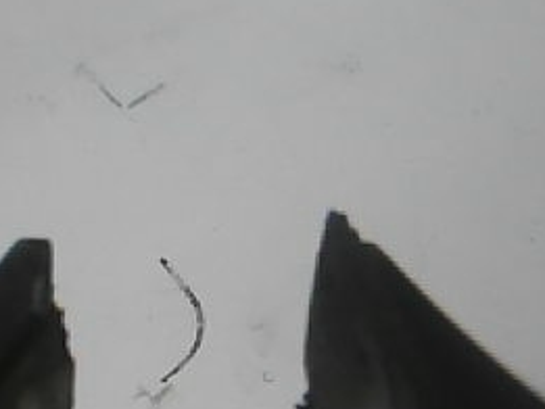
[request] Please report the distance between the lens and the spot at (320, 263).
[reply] 13.0 cm.
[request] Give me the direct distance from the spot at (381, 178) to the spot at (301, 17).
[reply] 7.5 cm.
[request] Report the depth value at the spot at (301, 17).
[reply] 40.3 cm.
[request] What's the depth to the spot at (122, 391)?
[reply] 33.8 cm.
